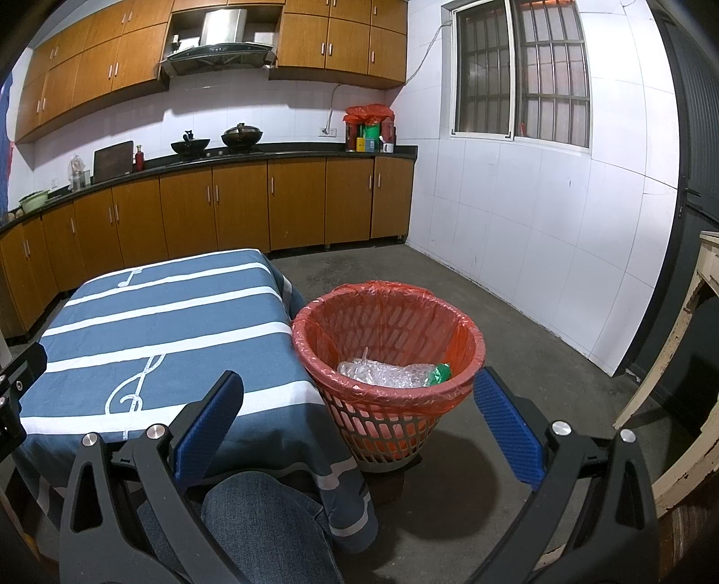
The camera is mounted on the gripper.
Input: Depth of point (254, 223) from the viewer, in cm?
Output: 177.4 cm
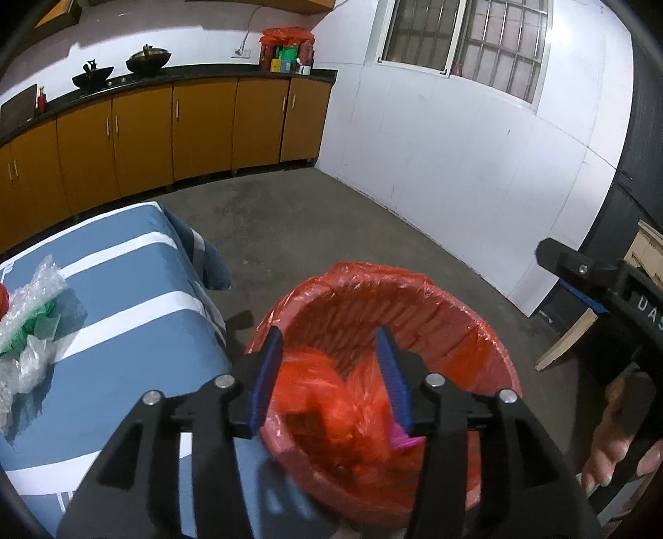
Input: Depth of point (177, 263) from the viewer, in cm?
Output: 27.8 cm
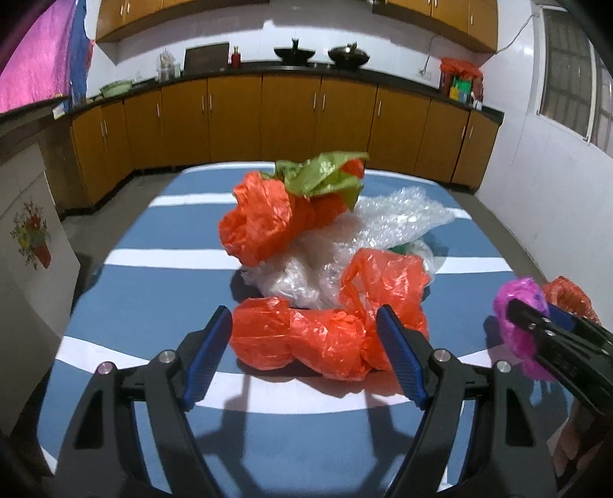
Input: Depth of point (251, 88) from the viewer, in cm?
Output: 123.2 cm
